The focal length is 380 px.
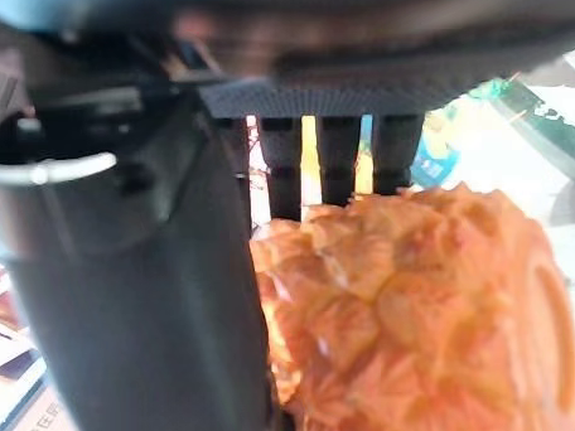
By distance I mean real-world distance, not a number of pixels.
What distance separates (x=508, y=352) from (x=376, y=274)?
0.033 metres

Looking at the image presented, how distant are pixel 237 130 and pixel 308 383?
0.063m

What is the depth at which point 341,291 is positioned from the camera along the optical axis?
0.095 metres

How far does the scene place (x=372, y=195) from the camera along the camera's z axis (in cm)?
11.2

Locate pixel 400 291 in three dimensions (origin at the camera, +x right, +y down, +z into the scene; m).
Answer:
(0.027, 0.018, 0.090)

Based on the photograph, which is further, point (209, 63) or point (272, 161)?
point (272, 161)

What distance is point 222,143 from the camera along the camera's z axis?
0.207ft

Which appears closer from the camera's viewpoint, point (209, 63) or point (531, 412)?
point (209, 63)

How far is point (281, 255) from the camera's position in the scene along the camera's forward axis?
10.8cm

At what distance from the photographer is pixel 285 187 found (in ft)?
0.464

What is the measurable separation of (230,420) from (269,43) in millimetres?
64

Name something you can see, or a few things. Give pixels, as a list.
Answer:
- fruit (426, 337)

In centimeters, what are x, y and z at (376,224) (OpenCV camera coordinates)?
(2.4, 0.3, 10.3)

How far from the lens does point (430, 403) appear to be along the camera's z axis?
81 millimetres

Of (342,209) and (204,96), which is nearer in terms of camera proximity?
(204,96)

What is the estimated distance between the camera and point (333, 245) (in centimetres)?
10.3

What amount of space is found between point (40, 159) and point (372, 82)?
0.049m

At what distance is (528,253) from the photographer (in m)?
0.089
